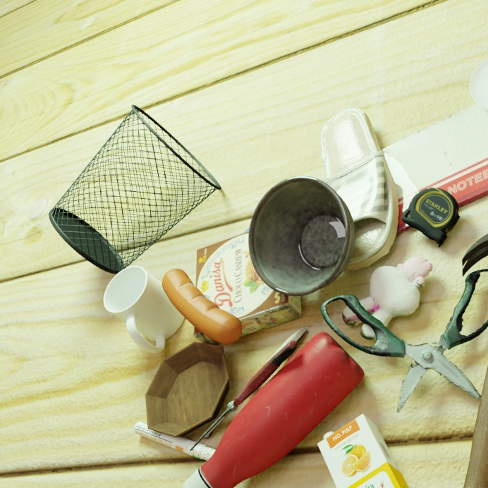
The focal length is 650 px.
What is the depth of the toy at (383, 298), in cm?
76.4
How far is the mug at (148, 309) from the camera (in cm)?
90.1
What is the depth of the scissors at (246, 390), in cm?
76.6
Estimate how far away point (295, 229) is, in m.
0.771
